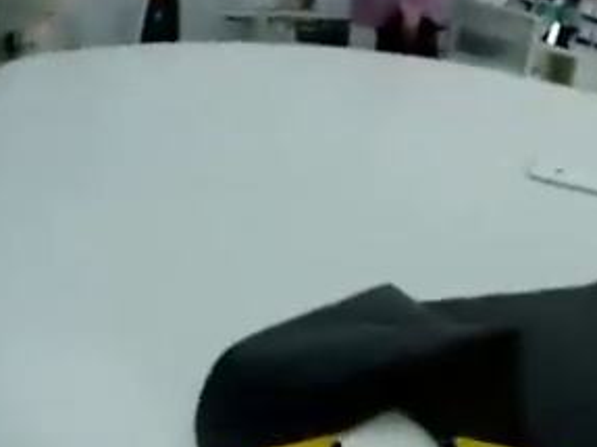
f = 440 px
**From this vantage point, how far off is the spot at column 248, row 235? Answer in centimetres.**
28.7 centimetres

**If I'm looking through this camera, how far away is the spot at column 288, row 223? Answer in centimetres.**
30.0 centimetres

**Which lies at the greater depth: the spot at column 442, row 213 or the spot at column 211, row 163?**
the spot at column 211, row 163

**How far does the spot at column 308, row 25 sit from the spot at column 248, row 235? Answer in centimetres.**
234.7 centimetres

